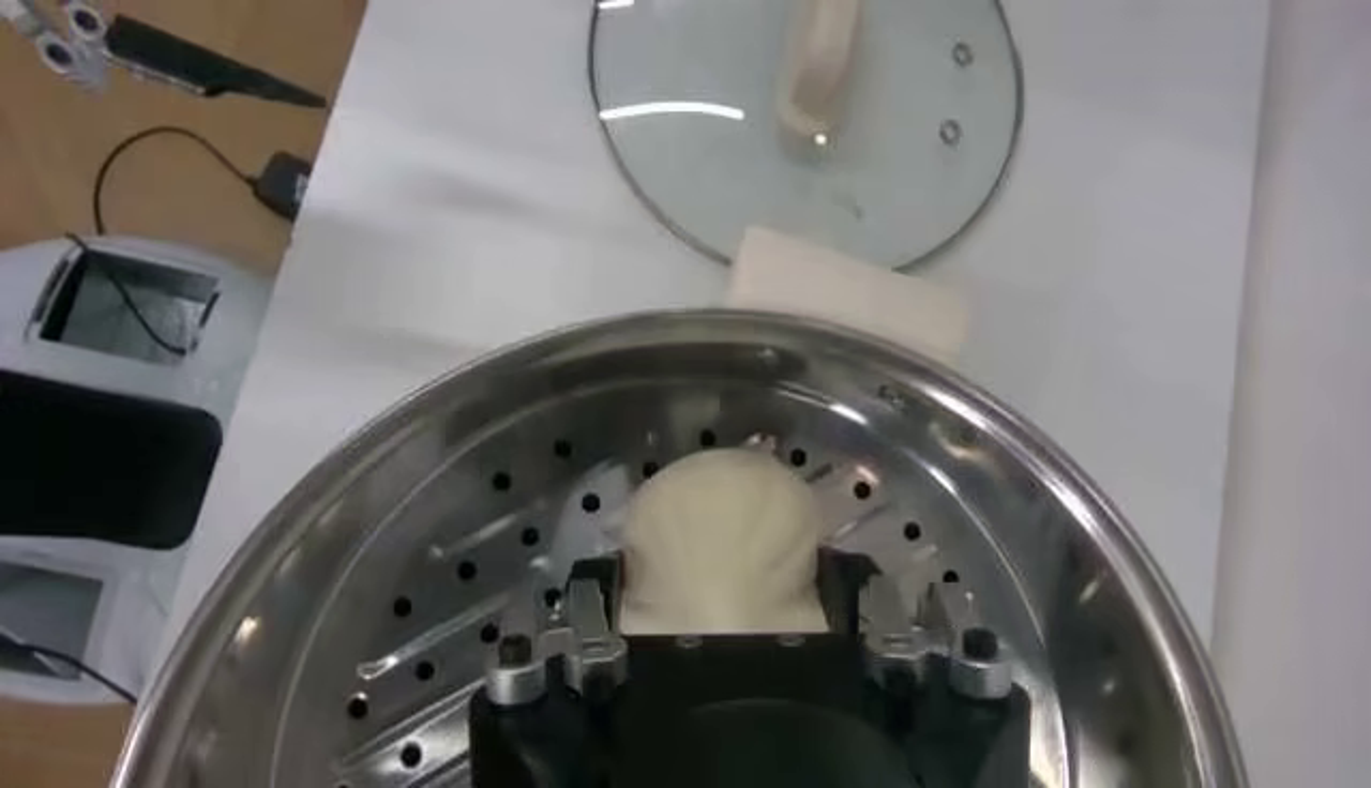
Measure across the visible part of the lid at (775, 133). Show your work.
True size ~ 26.5 cm
Endpoints: (607, 133), (1016, 133)
Size in the image = 1016 - 607 = 409 px
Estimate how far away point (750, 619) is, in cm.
21.9
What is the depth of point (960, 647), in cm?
15.4
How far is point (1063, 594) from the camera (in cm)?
22.6
